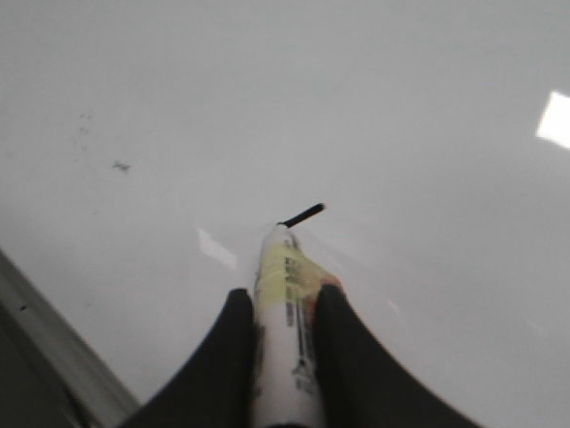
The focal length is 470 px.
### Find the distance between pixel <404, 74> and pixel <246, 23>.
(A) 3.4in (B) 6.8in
(A)

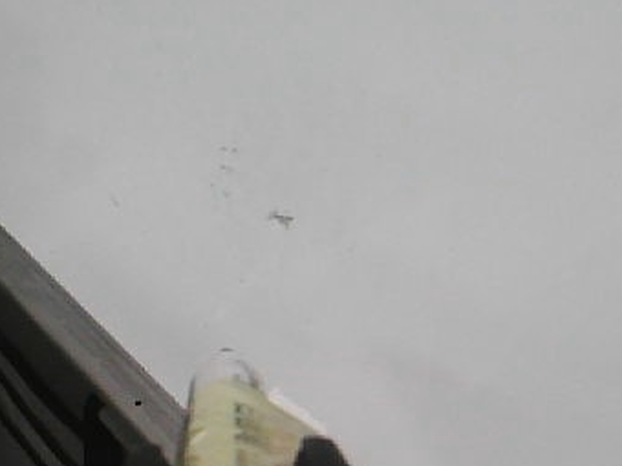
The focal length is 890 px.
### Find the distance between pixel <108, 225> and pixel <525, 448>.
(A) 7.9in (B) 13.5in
(A)

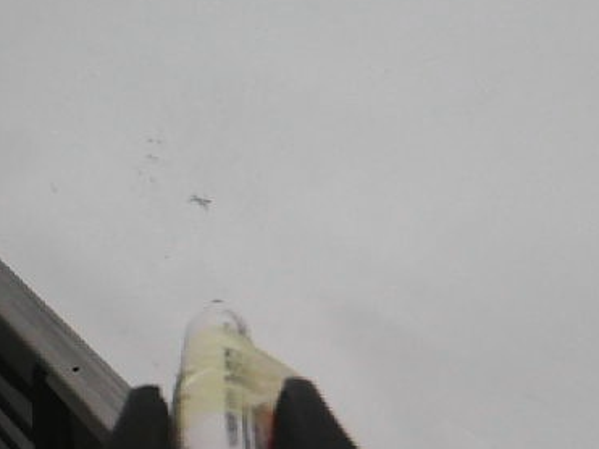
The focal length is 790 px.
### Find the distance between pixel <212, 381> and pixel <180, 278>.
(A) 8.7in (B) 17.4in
(A)

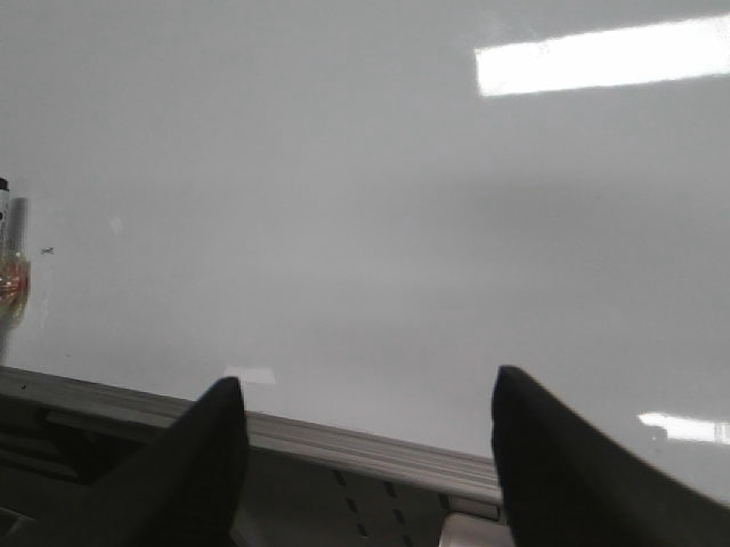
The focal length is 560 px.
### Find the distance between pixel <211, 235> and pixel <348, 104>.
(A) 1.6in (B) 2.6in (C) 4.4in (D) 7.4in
(C)

